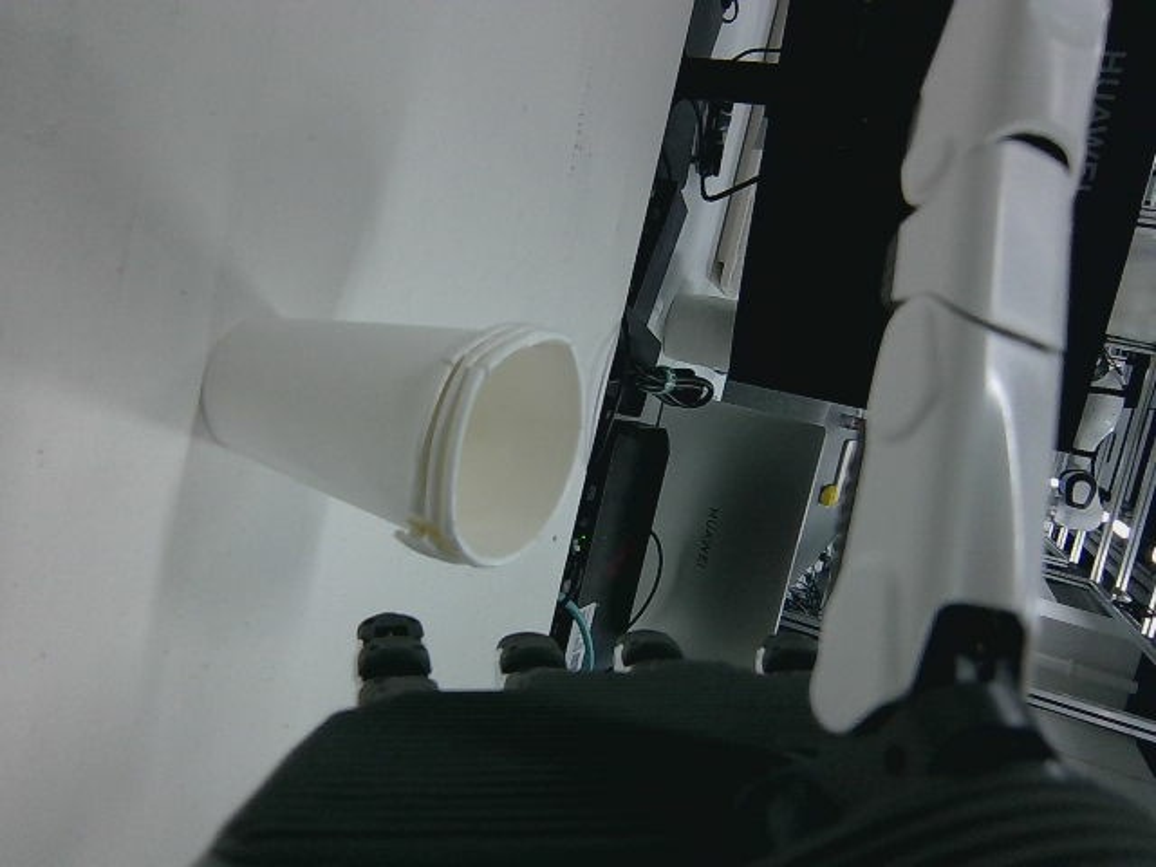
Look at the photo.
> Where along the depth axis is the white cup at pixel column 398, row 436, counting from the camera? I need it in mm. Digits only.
240
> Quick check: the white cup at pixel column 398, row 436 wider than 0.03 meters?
Yes.
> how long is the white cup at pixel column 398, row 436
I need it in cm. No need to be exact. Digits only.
14
